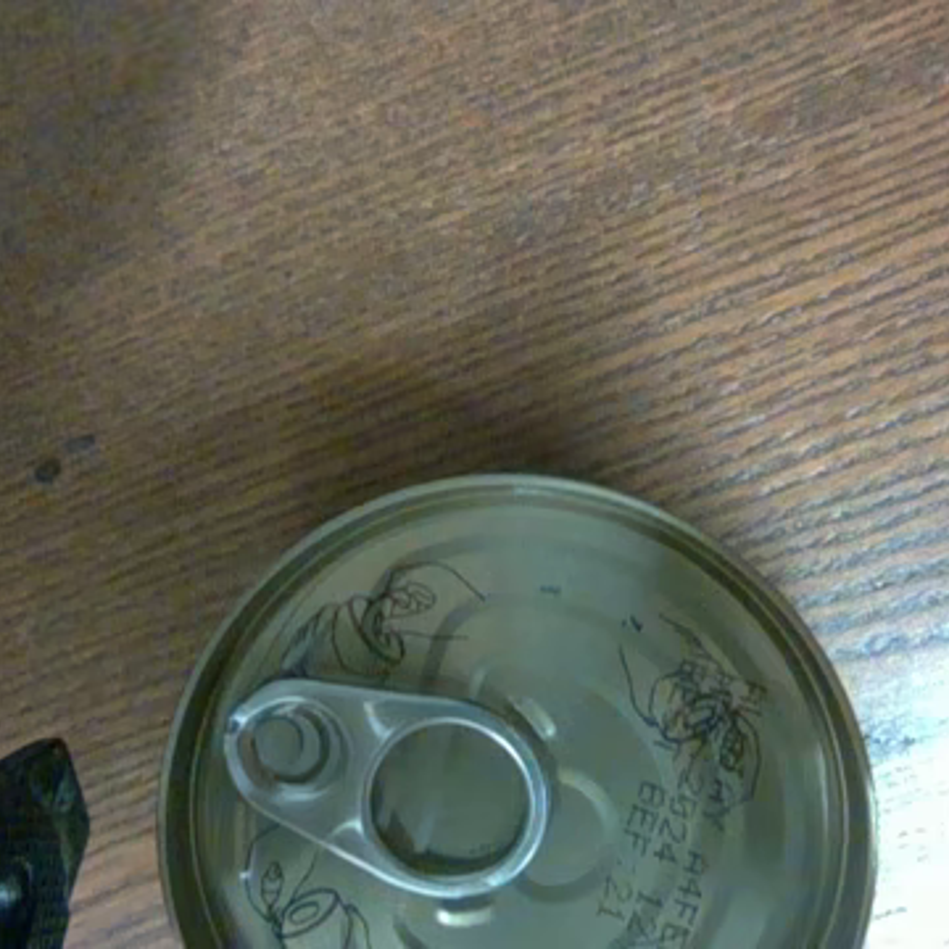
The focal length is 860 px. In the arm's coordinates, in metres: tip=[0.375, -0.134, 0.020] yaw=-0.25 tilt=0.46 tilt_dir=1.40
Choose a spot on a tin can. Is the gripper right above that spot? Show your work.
Tin can: at (517, 749)
Spot straight below the gripper: (523, 786)
Error right in the picture ~ 0.000 m
Error up in the picture ~ 0.005 m
Picture right, in the arm's axes = (cos(yaw), sin(yaw)) = (cos(-0.25), sin(-0.25)) = (0.969, -0.247)
Picture up, in the arm's axes = (-sin(yaw), cos(yaw)) = (0.247, 0.969)
Move = error right * picture right + error up * picture up = 0.000 * (0.969, -0.247) + 0.005 * (0.247, 0.969) = (0.001, 0.005) m
Target = tip + move = (0.375, -0.134) + (0.001, 0.005) = (0.376, -0.129) m
Distance to move = sqrt(0.001**2 + 0.005**2) = 0.005 m
Lined up (within 0.02 m)? 0.005 < 0.02, so yes
